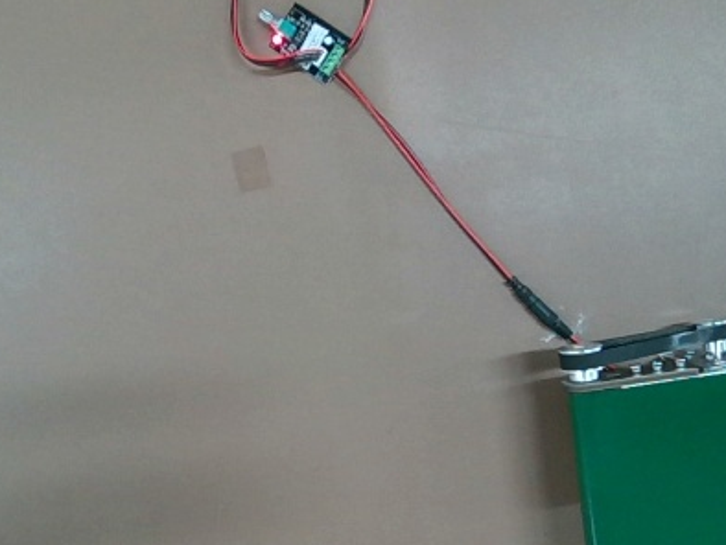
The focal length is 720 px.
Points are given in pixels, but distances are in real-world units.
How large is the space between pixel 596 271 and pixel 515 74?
0.152m

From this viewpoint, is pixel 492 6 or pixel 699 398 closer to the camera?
pixel 699 398

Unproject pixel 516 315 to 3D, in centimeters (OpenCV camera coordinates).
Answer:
(11.0, 3.2, 52.2)

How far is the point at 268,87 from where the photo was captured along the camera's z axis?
0.509 m

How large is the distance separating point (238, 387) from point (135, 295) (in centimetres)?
10.0

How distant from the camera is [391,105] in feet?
1.683

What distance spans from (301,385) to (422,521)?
0.136m

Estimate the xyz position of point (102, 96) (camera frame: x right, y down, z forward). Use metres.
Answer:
(-0.186, -0.125, 0.503)

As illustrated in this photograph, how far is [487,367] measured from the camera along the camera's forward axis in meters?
0.523

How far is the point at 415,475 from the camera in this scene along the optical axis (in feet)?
1.716

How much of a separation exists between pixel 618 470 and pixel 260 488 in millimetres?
247

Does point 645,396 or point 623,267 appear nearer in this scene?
point 645,396

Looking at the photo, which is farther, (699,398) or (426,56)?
(426,56)

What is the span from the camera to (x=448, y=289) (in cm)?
52.0

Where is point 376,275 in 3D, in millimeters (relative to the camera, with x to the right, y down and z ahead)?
(9, 2, 517)

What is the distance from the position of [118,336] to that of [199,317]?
61 mm

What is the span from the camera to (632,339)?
47.7 centimetres

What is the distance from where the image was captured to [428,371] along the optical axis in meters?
0.521

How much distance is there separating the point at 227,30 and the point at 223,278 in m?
0.176

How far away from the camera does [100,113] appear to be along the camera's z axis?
503 millimetres

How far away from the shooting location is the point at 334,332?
0.517 metres
